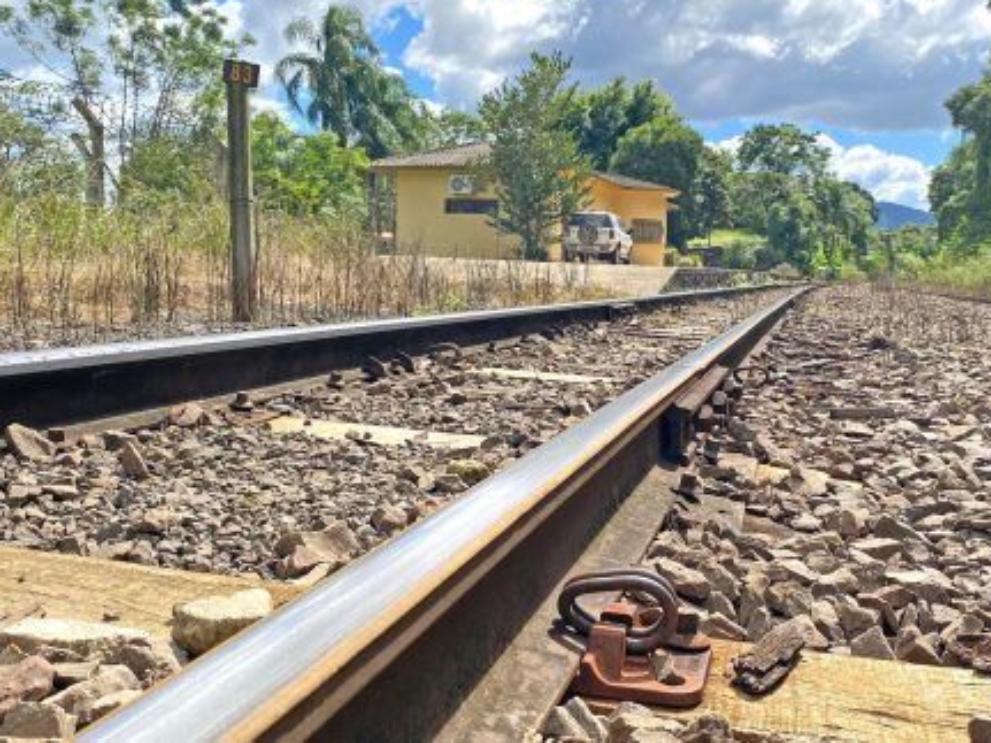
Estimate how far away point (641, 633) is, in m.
1.692
